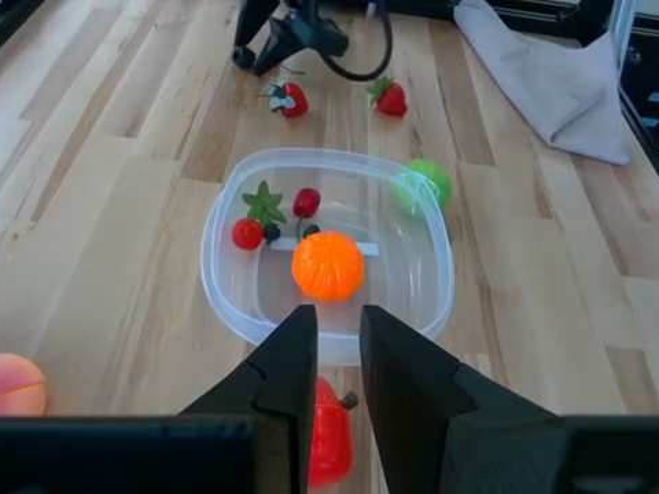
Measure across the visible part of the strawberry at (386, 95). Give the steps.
Real span ≈ 4.6 cm
Endpoints: (374, 82), (404, 113)
Span in pixels = √((404 - 374)² + (113 - 82)²) = 43 px
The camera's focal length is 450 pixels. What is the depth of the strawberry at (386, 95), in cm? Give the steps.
Distance = focal length · real span / span in pixels = 450 · 4.6 / 43 = 48.1 cm
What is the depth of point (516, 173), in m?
0.441
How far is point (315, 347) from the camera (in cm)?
8.4
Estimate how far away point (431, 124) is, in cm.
47.5
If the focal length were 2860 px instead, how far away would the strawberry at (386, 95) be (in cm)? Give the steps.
Distance = focal length · real span / span in pixels = 2860 · 4.6 / 43 = 306.0 cm
